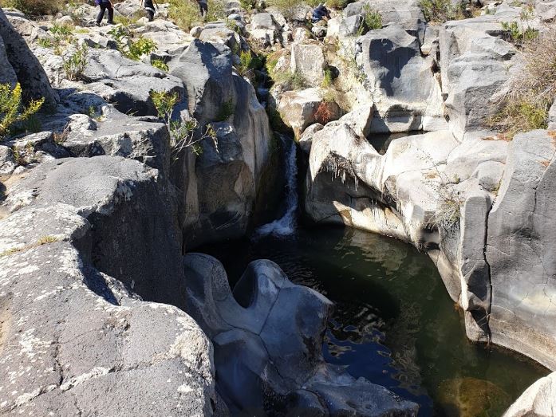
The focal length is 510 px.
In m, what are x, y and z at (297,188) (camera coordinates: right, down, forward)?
(0.66, -0.69, 17.86)

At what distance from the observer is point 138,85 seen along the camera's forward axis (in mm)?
11181

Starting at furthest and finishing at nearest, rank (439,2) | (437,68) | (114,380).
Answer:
(439,2) > (437,68) > (114,380)

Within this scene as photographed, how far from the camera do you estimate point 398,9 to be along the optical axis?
76.8 ft

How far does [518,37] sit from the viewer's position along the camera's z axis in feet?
51.2

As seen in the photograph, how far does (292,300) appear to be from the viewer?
9470 mm

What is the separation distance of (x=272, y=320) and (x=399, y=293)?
4.68m

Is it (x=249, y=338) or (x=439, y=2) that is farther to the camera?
(x=439, y=2)

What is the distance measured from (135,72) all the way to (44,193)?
6.98 m

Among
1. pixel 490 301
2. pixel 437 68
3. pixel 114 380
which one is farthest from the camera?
pixel 437 68

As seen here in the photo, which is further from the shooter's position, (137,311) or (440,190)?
(440,190)

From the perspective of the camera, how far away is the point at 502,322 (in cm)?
1028

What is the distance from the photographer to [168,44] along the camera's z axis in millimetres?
17967

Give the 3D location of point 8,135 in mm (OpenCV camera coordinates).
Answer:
(-3901, -1050, 7415)

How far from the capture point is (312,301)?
31.2ft

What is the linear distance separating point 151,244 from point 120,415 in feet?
11.6

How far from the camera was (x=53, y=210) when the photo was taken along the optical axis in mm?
5247

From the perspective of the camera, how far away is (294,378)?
8.60 metres

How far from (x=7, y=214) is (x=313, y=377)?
5.61m

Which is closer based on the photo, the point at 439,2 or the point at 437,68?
the point at 437,68

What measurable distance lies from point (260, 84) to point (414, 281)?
12.0m

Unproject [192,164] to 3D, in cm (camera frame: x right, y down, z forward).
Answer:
(-215, -110, 1293)

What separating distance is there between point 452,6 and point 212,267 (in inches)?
763
